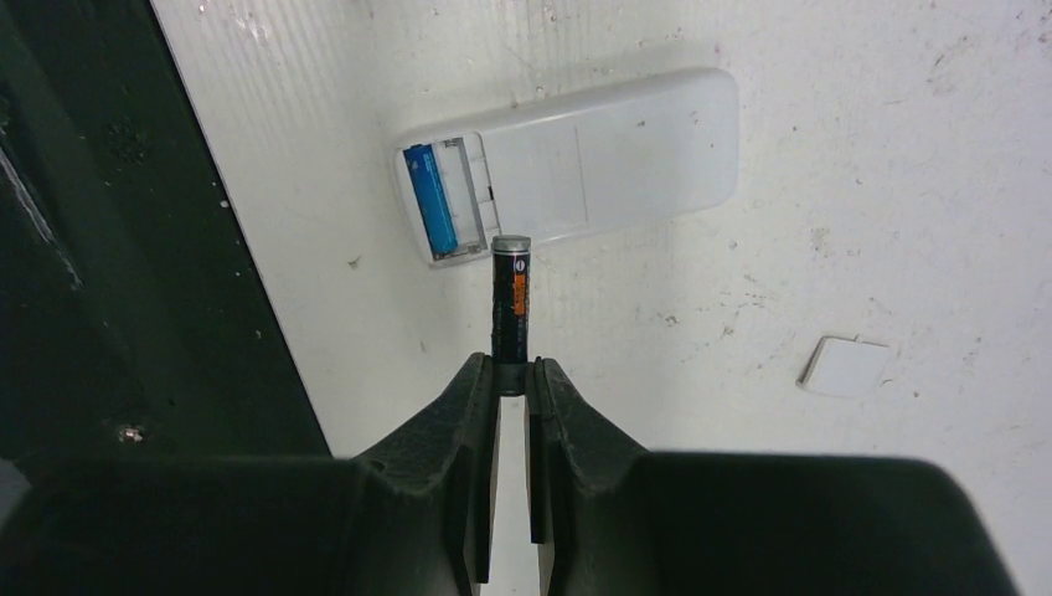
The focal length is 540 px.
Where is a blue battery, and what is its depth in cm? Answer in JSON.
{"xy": [426, 176], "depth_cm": 19.7}
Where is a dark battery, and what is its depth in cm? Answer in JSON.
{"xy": [509, 245], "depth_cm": 13.4}
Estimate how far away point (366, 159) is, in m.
0.204
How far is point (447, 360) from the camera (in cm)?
25.2
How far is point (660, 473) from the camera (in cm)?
3.4
